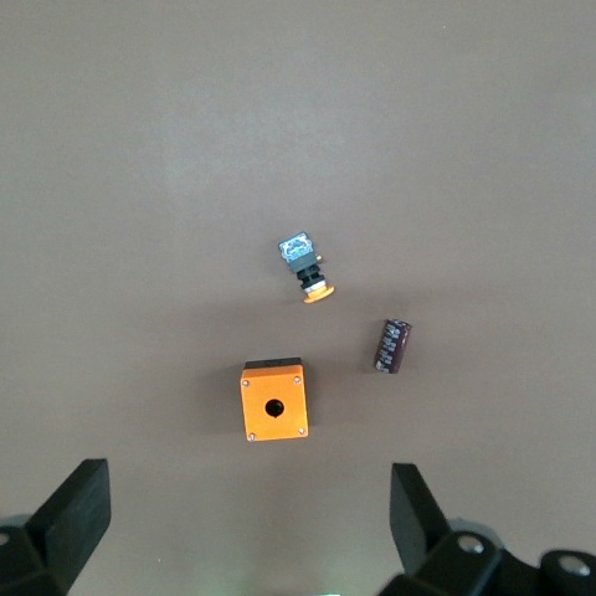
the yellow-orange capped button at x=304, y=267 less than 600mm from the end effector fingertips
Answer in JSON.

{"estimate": true}

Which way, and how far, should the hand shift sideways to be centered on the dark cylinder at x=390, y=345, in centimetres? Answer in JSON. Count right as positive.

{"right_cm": 13.9}

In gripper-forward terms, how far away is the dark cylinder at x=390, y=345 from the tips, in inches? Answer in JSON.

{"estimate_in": 16.0}

